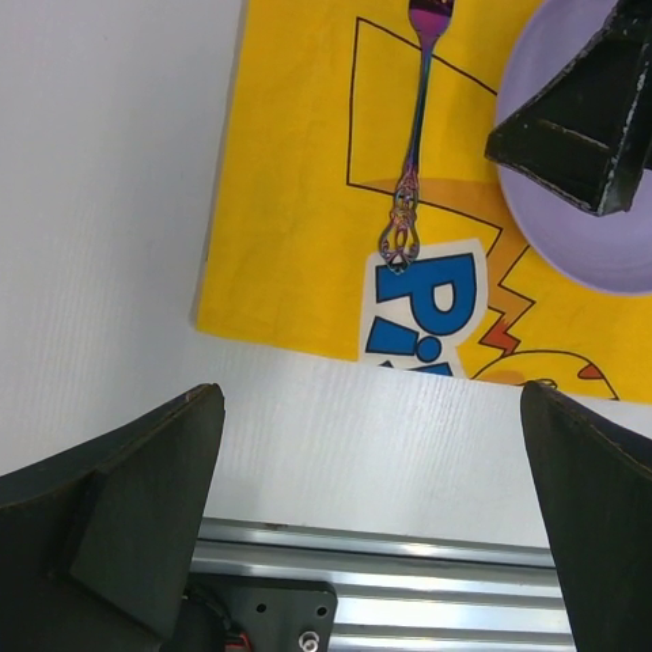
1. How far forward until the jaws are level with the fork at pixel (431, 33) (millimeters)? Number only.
247
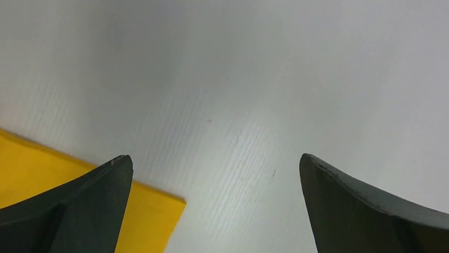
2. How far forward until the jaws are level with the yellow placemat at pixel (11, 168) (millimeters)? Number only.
39
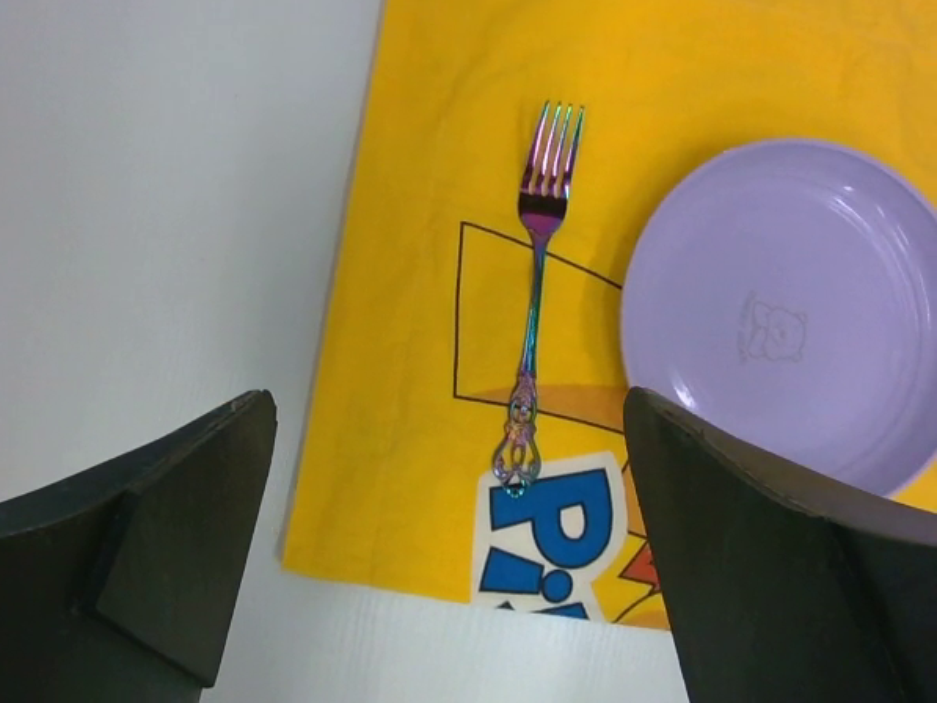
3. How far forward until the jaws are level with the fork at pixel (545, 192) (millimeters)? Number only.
185
